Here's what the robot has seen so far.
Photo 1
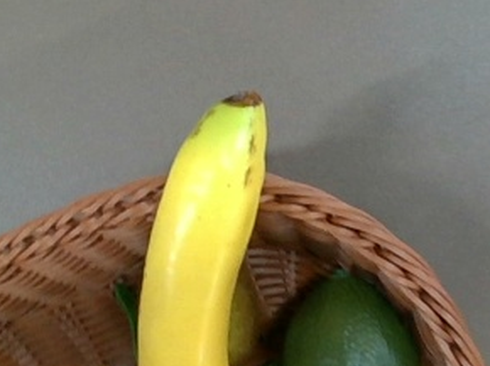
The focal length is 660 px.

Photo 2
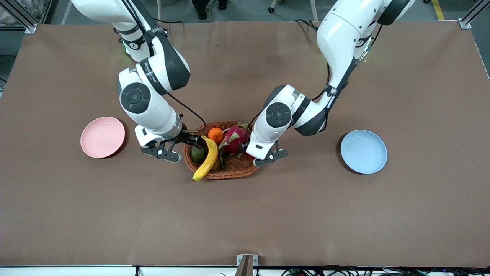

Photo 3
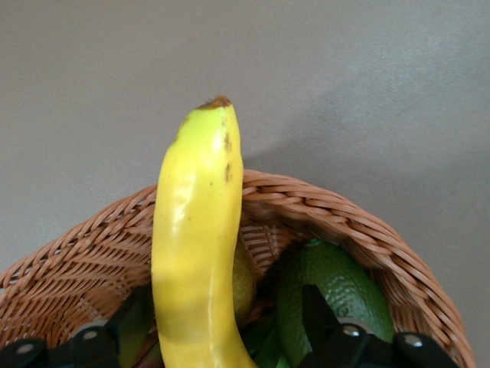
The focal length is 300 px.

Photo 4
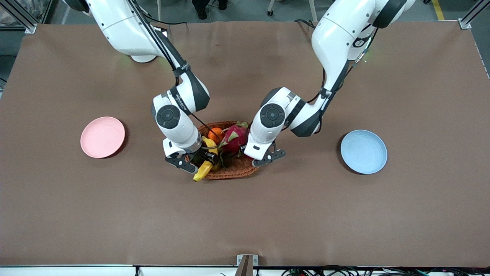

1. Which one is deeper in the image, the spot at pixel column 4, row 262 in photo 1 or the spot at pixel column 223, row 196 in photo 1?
The spot at pixel column 4, row 262 in photo 1
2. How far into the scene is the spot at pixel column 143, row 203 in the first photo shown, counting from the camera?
Approximately 29.7 cm
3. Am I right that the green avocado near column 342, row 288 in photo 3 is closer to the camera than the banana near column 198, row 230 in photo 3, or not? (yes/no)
No
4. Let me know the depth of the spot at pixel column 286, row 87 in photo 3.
Approximately 20.9 cm
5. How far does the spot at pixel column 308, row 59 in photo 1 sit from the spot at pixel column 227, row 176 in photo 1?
Approximately 12.3 cm
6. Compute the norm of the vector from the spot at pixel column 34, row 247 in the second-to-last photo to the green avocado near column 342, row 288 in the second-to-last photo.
Approximately 25.5 cm
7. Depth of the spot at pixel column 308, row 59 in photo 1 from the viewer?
Approximately 34.4 cm
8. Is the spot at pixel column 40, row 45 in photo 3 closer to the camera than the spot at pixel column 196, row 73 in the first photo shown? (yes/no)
Yes
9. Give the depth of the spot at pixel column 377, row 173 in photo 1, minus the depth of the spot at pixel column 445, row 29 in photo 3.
15.0 cm
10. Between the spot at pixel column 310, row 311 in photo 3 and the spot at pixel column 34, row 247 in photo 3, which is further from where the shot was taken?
The spot at pixel column 34, row 247 in photo 3
